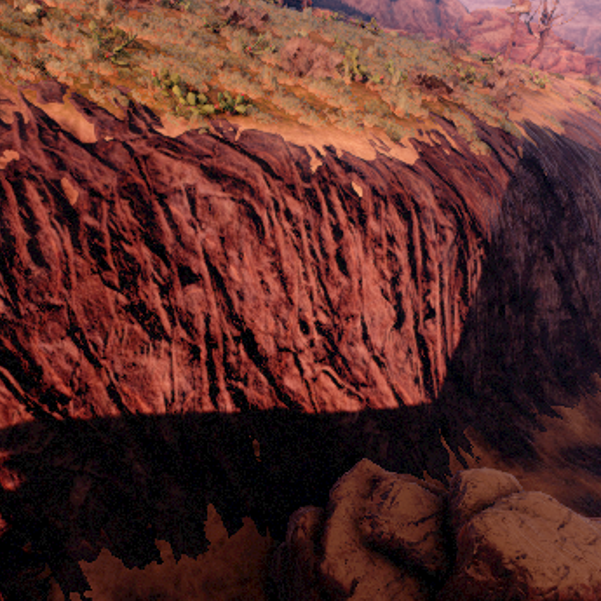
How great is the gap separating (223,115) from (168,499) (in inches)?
234

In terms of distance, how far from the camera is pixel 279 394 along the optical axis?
26.0 ft

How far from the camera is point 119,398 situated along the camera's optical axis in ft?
23.0

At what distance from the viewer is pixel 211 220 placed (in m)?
7.91

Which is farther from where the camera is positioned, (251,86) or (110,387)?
(251,86)

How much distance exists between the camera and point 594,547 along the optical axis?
5.31m

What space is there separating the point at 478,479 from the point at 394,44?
15307 mm

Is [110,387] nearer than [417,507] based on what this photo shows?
No

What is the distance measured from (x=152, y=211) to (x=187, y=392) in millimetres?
2476

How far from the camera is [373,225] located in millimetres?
9039

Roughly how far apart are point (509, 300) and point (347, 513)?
23.1ft

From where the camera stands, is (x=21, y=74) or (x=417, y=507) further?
(x=21, y=74)

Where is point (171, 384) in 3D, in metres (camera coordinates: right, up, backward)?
(-1.68, -1.12, -7.34)

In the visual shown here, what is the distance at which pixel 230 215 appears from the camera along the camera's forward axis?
8043 mm

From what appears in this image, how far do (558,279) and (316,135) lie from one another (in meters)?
6.69

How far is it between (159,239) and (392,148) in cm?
501

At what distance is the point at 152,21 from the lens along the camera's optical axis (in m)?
12.6

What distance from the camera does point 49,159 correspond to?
295 inches

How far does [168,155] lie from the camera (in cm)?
815

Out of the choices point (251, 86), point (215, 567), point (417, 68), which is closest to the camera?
point (215, 567)

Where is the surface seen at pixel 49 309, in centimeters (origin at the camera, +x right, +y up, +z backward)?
(-298, -13, -676)

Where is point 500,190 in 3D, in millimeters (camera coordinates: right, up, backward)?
(4199, 2256, -11656)

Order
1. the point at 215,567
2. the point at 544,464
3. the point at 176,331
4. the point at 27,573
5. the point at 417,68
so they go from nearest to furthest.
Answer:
the point at 27,573
the point at 215,567
the point at 176,331
the point at 544,464
the point at 417,68
